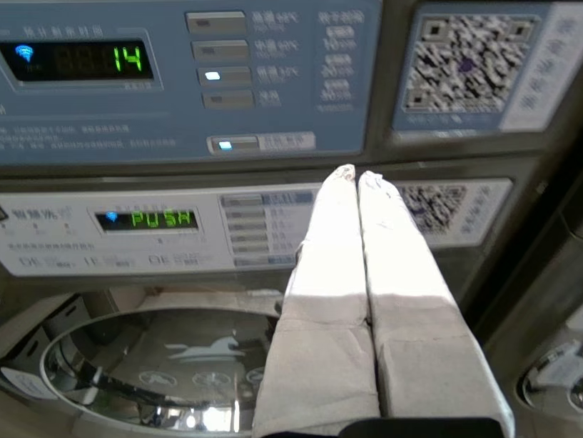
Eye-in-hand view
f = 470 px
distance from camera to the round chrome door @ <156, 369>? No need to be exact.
The camera is 64 centimeters from the round chrome door @ <156, 369>.
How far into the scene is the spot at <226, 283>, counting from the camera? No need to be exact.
Somewhere near 42 centimeters.
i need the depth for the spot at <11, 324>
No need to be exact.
The camera is 52 centimeters from the spot at <11, 324>.
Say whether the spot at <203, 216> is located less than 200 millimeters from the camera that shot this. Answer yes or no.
No
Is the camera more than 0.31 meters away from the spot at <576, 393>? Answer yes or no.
Yes
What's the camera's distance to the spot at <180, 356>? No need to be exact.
The spot at <180, 356> sits about 61 centimeters away.
